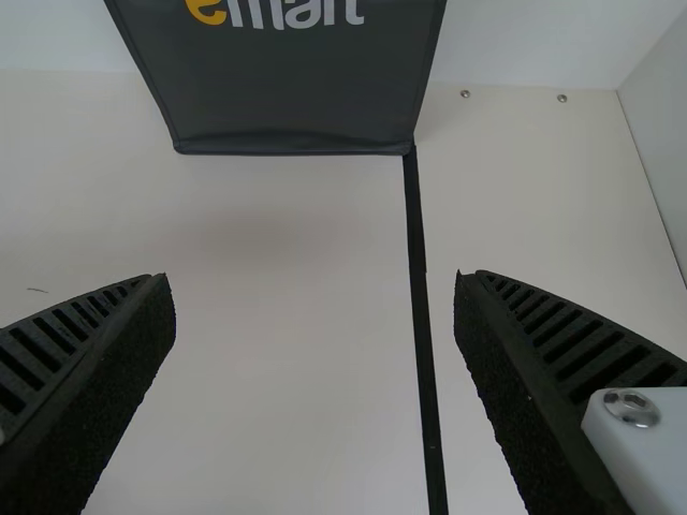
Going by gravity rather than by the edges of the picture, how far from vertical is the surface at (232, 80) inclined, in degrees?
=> 5°
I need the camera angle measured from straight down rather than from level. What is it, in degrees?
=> 25°
